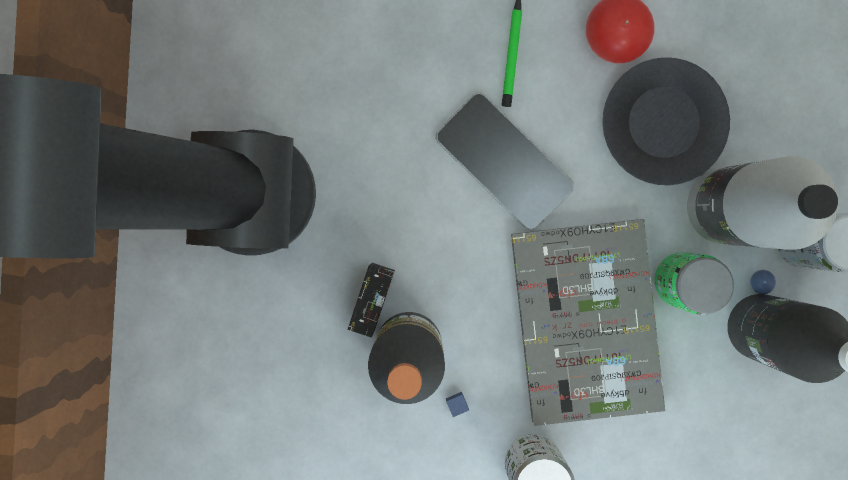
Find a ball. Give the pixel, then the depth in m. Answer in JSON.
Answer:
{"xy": [763, 282], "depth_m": 1.263}

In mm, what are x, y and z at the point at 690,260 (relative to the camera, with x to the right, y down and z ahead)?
(282, 22, 1188)

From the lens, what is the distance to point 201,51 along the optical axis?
1287mm

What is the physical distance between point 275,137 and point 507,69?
292 millimetres

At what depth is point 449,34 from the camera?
4.220 feet

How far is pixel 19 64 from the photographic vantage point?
0.987 m

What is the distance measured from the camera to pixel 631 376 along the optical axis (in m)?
1.267

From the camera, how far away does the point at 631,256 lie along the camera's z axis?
1265mm

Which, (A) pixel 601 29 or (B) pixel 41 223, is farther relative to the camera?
(A) pixel 601 29

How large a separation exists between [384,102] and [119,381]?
0.442 metres

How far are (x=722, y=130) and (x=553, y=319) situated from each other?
0.944 ft

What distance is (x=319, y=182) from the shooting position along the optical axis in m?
1.289

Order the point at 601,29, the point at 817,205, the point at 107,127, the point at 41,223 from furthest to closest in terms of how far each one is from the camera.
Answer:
1. the point at 601,29
2. the point at 817,205
3. the point at 107,127
4. the point at 41,223

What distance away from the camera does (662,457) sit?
129.5 cm

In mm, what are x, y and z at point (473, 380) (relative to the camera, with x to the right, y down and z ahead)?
(57, 162, 1293)

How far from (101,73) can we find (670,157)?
2.081 ft

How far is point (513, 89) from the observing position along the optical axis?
4.224 feet

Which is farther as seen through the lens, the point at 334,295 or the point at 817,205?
the point at 334,295
